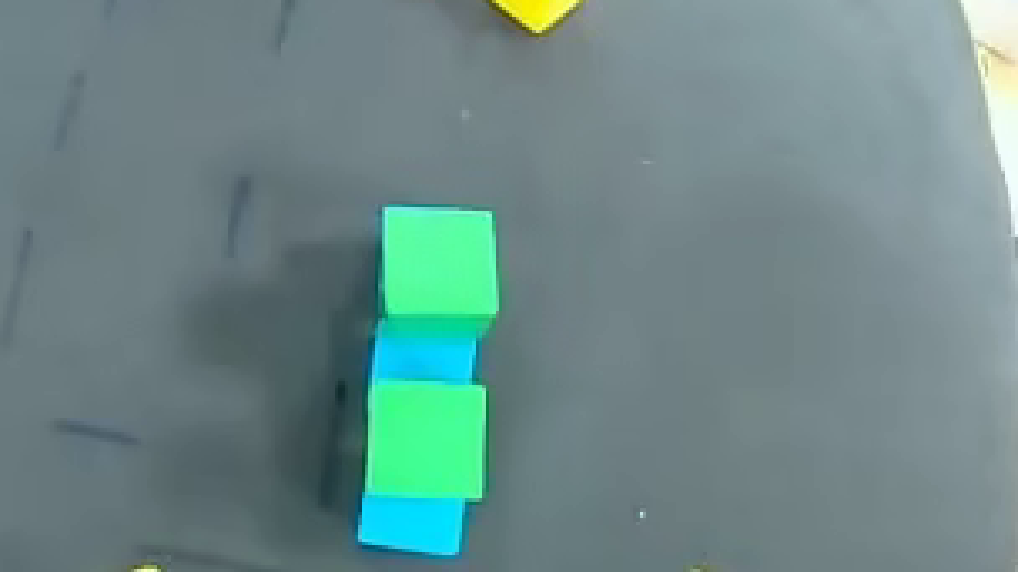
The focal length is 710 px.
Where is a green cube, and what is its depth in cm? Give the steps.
Location: (423, 426)
Endpoints: (370, 441), (483, 441)
Size in the image = 483 - 370 = 113 px
Physical size ~ 2.9 cm
Depth = focal length * physical size / size in the image = 710 * 2.9 / 113 = 18.2 cm
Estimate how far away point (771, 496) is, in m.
0.240
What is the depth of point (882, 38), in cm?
30.2
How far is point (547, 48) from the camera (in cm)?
27.7
